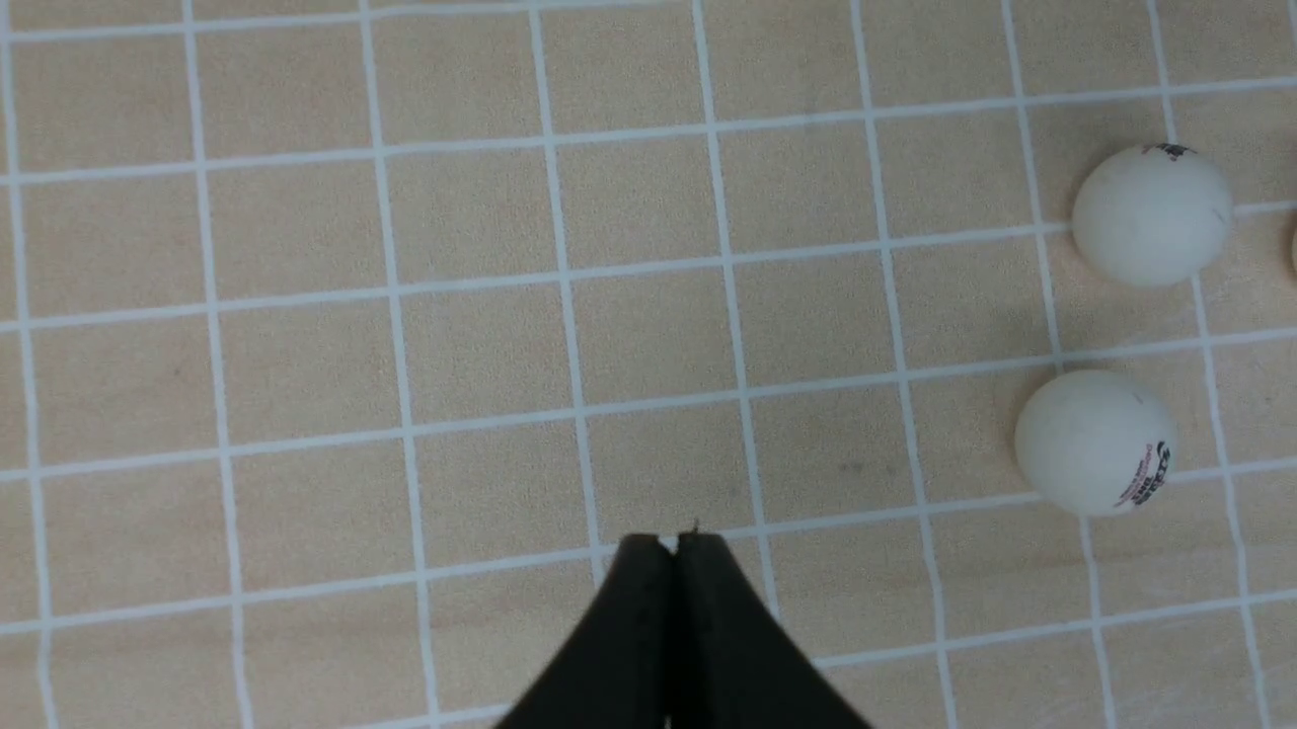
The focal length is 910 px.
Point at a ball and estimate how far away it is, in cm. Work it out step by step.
Pixel: (1096, 426)
Opposite edges: (1062, 507), (1127, 377)
Size in the image = √((1127 − 1062)² + (507 − 377)²) = 145 px
Physical size ≈ 3.8 cm
Distance from the camera = focal length × physical size ÷ size in the image = 910 × 3.8 ÷ 145 = 23.8 cm
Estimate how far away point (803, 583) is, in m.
0.259
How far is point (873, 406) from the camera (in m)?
0.266
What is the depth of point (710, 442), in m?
0.260
